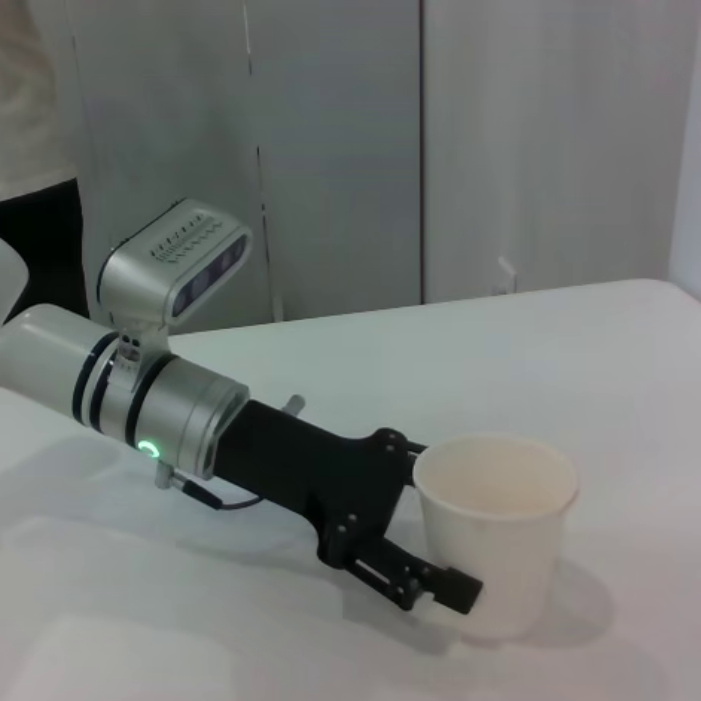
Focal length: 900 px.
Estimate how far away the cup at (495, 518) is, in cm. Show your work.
Actual span: about 10.6 cm
Edges: (495, 435), (495, 639)
Span in pixels = 639 - 435 = 204 px
Distance from the camera = focal length * actual span / span in pixels = 900 * 10.6 / 204 = 46.8 cm
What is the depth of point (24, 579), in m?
0.539
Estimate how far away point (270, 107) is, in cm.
202.5
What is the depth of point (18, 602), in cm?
52.2
